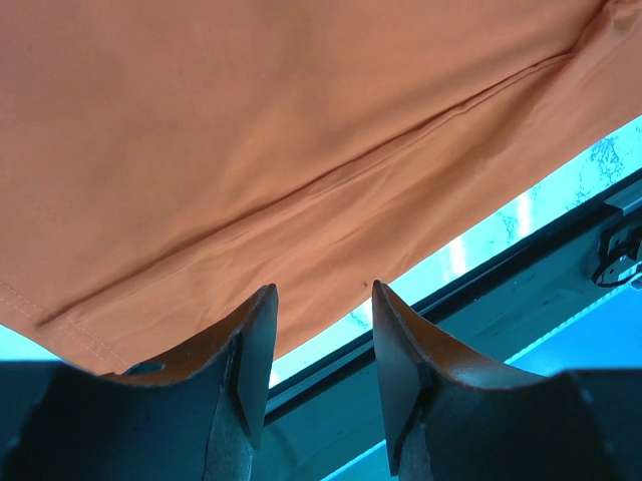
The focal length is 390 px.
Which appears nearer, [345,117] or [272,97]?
[272,97]

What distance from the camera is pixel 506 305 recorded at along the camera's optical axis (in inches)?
14.55

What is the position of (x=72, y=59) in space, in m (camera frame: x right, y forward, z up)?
(-0.103, 0.157, 0.074)

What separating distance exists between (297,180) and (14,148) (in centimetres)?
13.0

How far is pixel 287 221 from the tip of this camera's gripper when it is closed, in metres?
0.09

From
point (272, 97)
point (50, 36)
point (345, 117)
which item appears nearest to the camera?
point (50, 36)

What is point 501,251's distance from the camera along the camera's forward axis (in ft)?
1.09

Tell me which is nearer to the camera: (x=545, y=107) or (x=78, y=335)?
(x=78, y=335)

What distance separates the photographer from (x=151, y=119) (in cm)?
17.9

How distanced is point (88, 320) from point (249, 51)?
0.536ft

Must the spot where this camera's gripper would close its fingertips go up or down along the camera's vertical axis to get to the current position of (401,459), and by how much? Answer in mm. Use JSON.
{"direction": "down", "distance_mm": 32}

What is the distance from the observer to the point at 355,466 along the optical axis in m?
0.40

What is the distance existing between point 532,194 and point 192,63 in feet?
0.88

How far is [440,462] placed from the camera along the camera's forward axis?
6.7 cm

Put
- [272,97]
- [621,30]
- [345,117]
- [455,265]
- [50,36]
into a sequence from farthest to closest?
[455,265] > [621,30] > [345,117] > [272,97] > [50,36]

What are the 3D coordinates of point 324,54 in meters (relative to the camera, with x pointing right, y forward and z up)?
(-0.001, 0.195, 0.094)

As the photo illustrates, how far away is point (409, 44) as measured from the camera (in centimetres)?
21.0

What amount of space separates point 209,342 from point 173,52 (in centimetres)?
13.9

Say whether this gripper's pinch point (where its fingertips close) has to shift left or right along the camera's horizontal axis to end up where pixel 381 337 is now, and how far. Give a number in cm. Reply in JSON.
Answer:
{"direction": "right", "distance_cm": 1.9}

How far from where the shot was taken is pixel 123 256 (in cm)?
20.4

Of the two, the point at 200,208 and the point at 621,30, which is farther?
the point at 621,30

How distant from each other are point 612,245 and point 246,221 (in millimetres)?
363

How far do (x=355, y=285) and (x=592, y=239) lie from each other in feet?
0.85

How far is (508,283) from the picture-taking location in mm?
355

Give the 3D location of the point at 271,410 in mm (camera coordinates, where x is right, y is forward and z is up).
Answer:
(-44, 314, -135)

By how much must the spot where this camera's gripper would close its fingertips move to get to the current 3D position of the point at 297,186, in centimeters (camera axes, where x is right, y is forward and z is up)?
(-1.5, 7.7, 5.0)

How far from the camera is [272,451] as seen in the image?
13.09 inches
